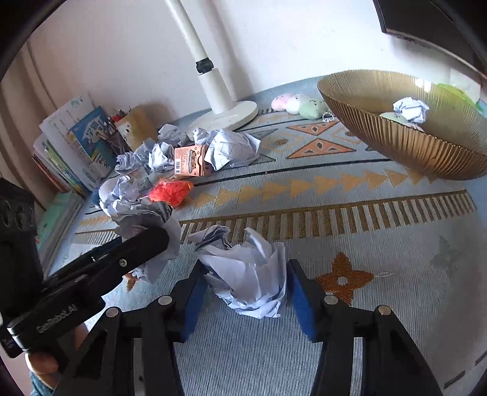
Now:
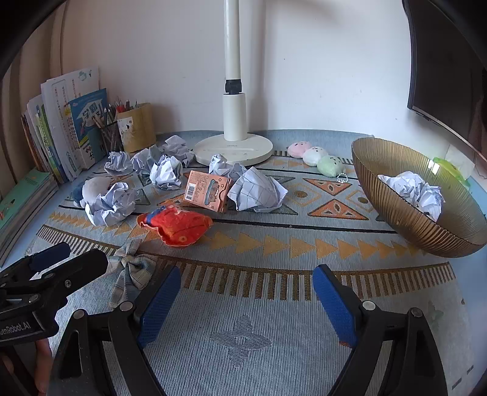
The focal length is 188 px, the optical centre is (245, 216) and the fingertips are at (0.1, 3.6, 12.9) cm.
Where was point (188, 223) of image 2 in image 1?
[171, 191]
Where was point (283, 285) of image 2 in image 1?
[253, 227]
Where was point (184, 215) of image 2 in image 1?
[168, 185]
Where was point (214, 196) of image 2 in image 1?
[194, 163]
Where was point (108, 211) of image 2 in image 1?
[116, 201]
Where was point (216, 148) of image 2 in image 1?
[205, 124]
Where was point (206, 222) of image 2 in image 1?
[186, 186]
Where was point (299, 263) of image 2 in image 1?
[272, 205]
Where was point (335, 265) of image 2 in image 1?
[311, 201]
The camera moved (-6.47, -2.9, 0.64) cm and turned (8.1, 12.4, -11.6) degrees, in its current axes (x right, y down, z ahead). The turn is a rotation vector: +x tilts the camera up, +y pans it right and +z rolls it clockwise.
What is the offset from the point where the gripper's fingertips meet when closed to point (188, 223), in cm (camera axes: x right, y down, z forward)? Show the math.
Match in image 1: (171, 191)
Lens distortion: small
Without the rotation = (171, 191) rotated by (-8.1, -12.4, 11.6) degrees = (125, 196)
Parallax in x = 125 - 188 = -63 px
Pixels from centre = 125 - 245 = -120 px
Depth = (focal length × move right - pixels from centre × move ahead) / parallax = (188 × (-6.47) - (-120) × 0.64) / (-63) = (-1216.36 - (-76.8)) / (-63) = -1139.56 / (-63) = 18.1 cm
Right of the camera ≈ -5.7 cm
Down from the camera ≈ 0.7 cm
Offset = (right, down, depth) - fingertips = (-5.7, 0.7, 18.1) - (0.1, 3.6, 12.9) = (-5.8, -2.9, 5.2) cm
Between the fingers? no
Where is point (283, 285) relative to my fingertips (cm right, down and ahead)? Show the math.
Match in image 1: (253, 227)
Lens distortion: small
Without the rotation = (253, 227) rotated by (-8.1, -12.4, 11.6) degrees = (207, 252)
Parallax in x = 207 - 283 = -76 px
Pixels from centre = 207 - 245 = -38 px
Depth = (focal length × move right - pixels from centre × move ahead) / parallax = (188 × (-6.47) - (-38) × 0.64) / (-76) = (-1216.36 - (-24.32)) / (-76) = -1192.04 / (-76) = 15.7 cm
Right of the camera ≈ 3.3 cm
Down from the camera ≈ 6.2 cm
Offset = (right, down, depth) - fingertips = (3.3, 6.2, 15.7) - (0.1, 3.6, 12.9) = (3.2, 2.6, 2.8) cm
Between the fingers? no
